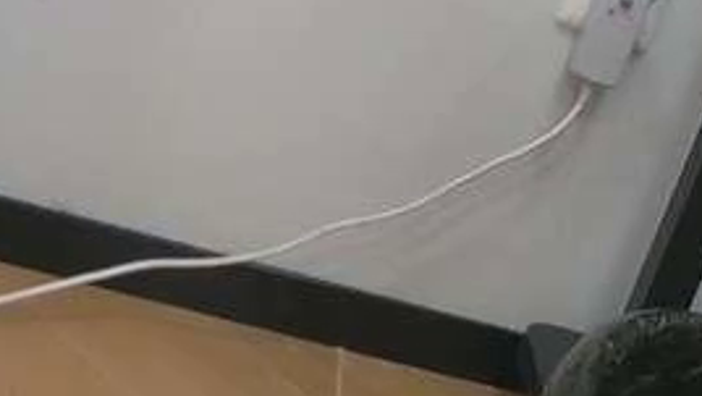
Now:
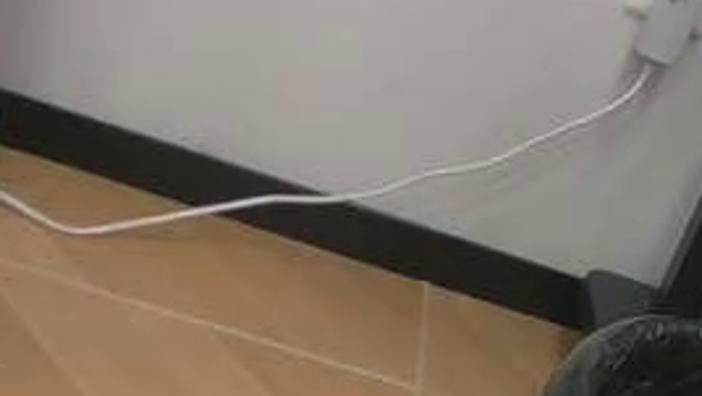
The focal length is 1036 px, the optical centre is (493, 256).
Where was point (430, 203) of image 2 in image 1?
[340, 256]
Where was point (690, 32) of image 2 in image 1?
[632, 47]
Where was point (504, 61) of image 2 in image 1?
[418, 88]
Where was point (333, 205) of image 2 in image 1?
[227, 268]
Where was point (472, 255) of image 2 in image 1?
[392, 315]
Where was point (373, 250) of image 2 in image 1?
[274, 315]
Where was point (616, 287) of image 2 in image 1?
[562, 344]
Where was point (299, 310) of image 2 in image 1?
out of view
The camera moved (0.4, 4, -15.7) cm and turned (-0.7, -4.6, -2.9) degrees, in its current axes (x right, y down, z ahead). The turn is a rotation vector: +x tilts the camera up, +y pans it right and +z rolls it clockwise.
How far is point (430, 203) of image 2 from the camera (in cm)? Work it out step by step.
In image 1: (340, 256)
Lens distortion: small
With the camera's turn undone = (340, 256) rotated by (0.7, 4.6, 2.9) degrees = (425, 238)
Parallax in y = 238 − 203 = 35 px
Pixels from centre = 238 − 256 = -18 px
Depth = (focal length × move down − pixels from centre × move ahead) / parallax = (1036 × 4 − (-18) × (-15.7)) / 35 = (4144 − 282.6) / 35 = 3861.4 / 35 = 110.3 cm
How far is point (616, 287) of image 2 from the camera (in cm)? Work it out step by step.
In image 1: (562, 344)
Lens distortion: small
With the camera's turn undone = (562, 344) rotated by (0.7, 4.6, 2.9) degrees = (642, 337)
Parallax in y = 337 − 287 = 50 px
Pixels from centre = 337 − 256 = 81 px
Depth = (focal length × move down − pixels from centre × move ahead) / parallax = (1036 × 4 − 81 × (-15.7)) / 50 = (4144 − (-1271.7)) / 50 = 5415.7 / 50 = 108.3 cm
